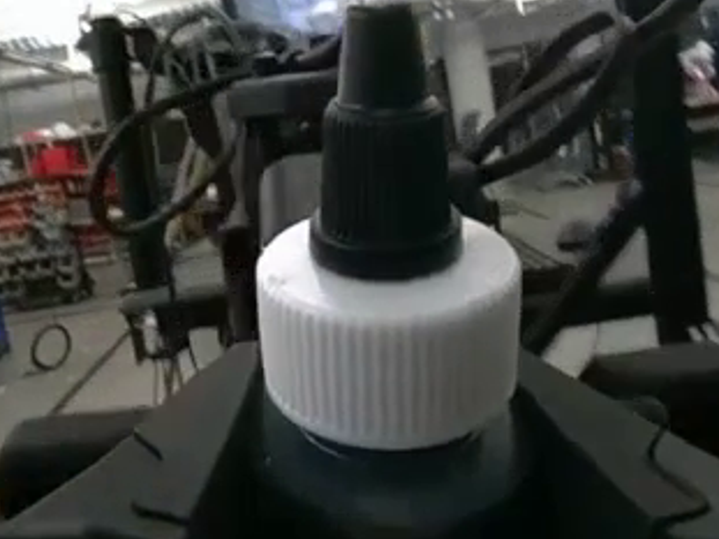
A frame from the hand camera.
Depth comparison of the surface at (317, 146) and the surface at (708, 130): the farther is the surface at (708, 130).
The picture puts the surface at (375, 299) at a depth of 7.6 centimetres.
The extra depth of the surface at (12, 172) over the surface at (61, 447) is 504.8 centimetres.
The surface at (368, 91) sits 7.7 centimetres from the camera.
